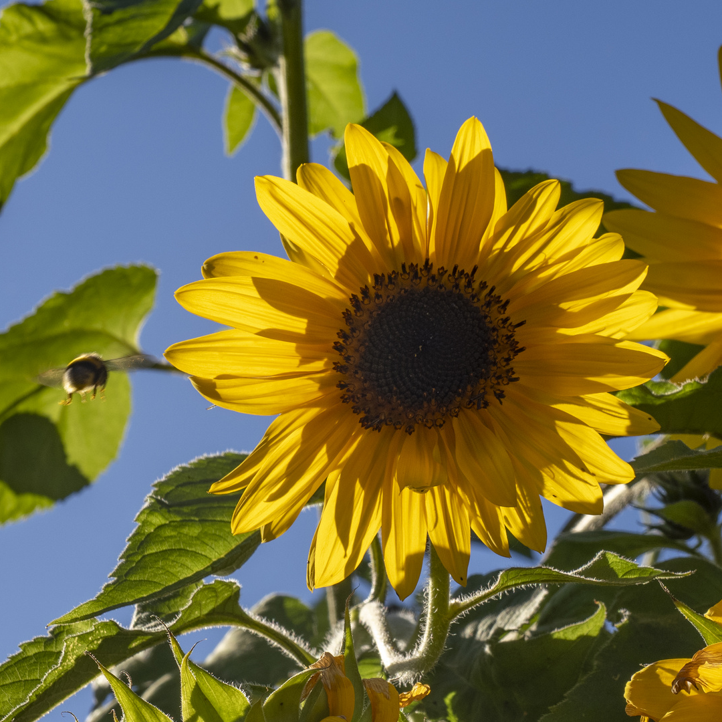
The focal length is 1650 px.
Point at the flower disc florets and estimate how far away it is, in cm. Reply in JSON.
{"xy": [424, 347], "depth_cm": 42.5}
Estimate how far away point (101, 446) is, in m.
0.58
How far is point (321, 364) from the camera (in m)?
0.41
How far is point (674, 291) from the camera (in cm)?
42.4
